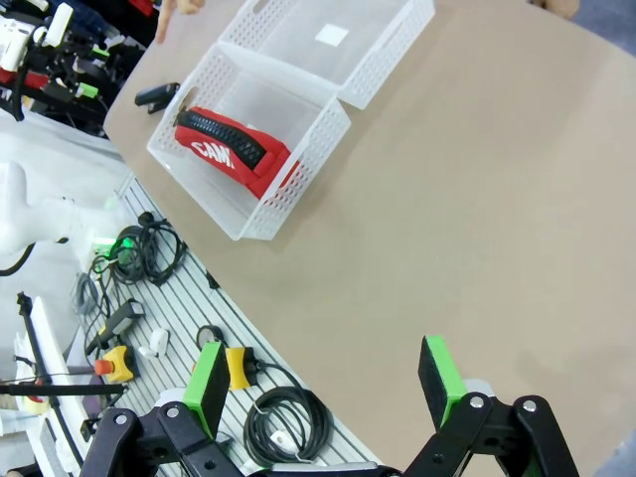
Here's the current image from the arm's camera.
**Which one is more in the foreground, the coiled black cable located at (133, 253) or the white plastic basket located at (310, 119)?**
The white plastic basket

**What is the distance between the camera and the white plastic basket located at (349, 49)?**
About 18.9 inches

